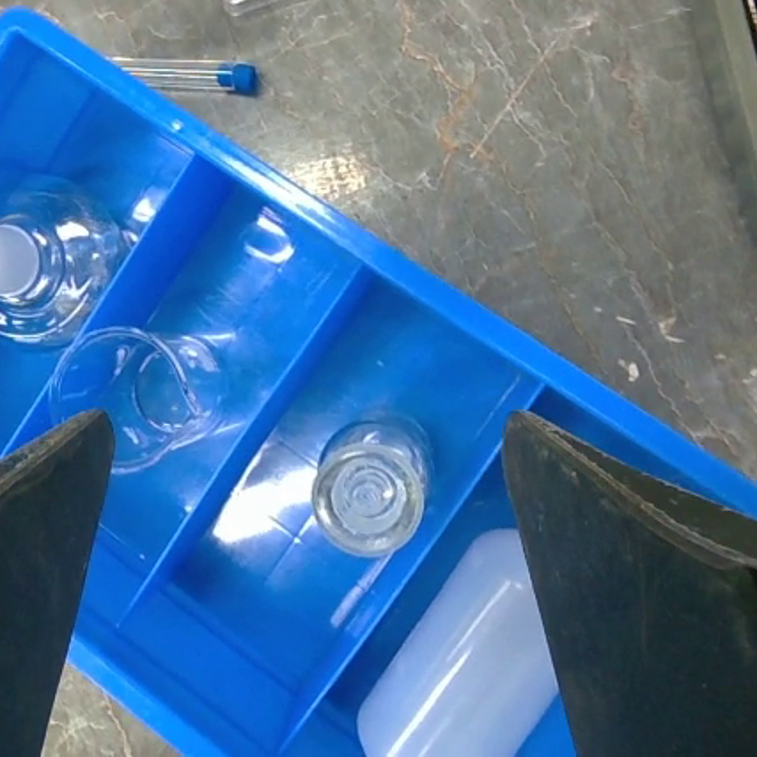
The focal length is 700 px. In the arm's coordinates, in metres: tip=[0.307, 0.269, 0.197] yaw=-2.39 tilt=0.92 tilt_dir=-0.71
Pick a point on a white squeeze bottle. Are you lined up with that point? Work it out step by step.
White squeeze bottle: at (458, 667)
Spot straight below the gripper: (363, 394)
Gap right in the image ~ 0.040 m
Gap up in the image ~ -0.104 m
Image right, in the arm's axes = (cos(yaw), sin(yaw)) = (cos(-2.39), sin(-2.39)) = (-0.731, -0.683)
Image up, in the arm's axes = (-sin(yaw), cos(yaw)) = (0.683, -0.731)
Move = gap right * image right + gap up * image up = 0.040 * (-0.731, -0.683) + (-0.104) * (0.683, -0.731) = (-0.100, 0.049) m
Target = tip + move = (0.307, 0.269) + (-0.100, 0.049) = (0.207, 0.318) m
Distance to move = sqrt((-0.100)**2 + 0.049**2) = 0.111 m
Lined up (within 0.02 m)? 0.111 >= 0.02, so no
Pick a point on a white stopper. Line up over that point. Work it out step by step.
White stopper: at (16, 268)
Spot straight below the gripper: (363, 394)
Gap right in the image ~ -0.131 m
Gap up in the image ~ 0.052 m
Image right, in the arm's axes = (cos(yaw), sin(yaw)) = (cos(-2.39), sin(-2.39)) = (-0.731, -0.683)
Image up, in the arm's axes = (-sin(yaw), cos(yaw)) = (0.683, -0.731)
Move = gap right * image right + gap up * image up = -0.131 * (-0.731, -0.683) + 0.052 * (0.683, -0.731) = (0.131, 0.051) m
Target = tip + move = (0.307, 0.269) + (0.131, 0.051) = (0.438, 0.320) m
Distance to move = sqrt(0.131**2 + 0.051**2) = 0.141 m
Lined up before moving (within 0.02 m)? 0.141 >= 0.02, so no
